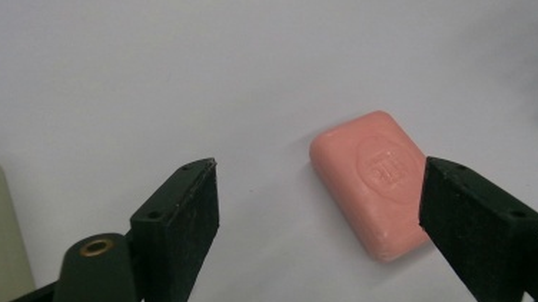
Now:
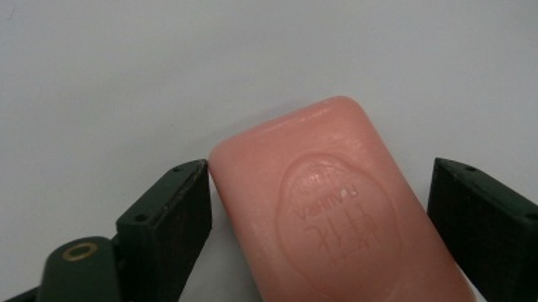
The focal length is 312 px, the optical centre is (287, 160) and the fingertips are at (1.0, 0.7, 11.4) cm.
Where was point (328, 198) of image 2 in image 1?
[382, 155]
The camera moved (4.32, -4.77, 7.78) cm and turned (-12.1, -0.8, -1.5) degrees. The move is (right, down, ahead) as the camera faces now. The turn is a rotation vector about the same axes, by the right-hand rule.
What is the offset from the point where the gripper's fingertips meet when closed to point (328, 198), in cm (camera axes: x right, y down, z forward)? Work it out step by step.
In image 1: (382, 155)
Lens distortion: small
Without the rotation = (382, 155) rotated by (12.1, 0.8, 1.5) degrees = (390, 90)
Disparity in y = 90 − 198 = -108 px
Pixels from centre = 90 − 160 = -70 px
Depth = (focal length × move down − pixels from centre × move ahead) ÷ disparity = (312 × (-4.77) − (-70) × 7.78) ÷ (-108) = (-1488.24 − (-544.6)) ÷ (-108) = -943.64 ÷ (-108) = 8.7 cm
Right of the camera = (x − centre x) × depth ÷ focal length = (328 − 287) × 8.7 ÷ 312 = 1.1 cm
Down from the camera = (y − centre y) × depth ÷ focal length = (198 − 160) × 8.7 ÷ 312 = 1.1 cm
Offset = (right, down, depth) − fingertips = (1.1, 1.1, 8.7) − (1.0, 0.7, 11.4) = (0.1, 0.4, -2.7) cm
Between the fingers? maybe
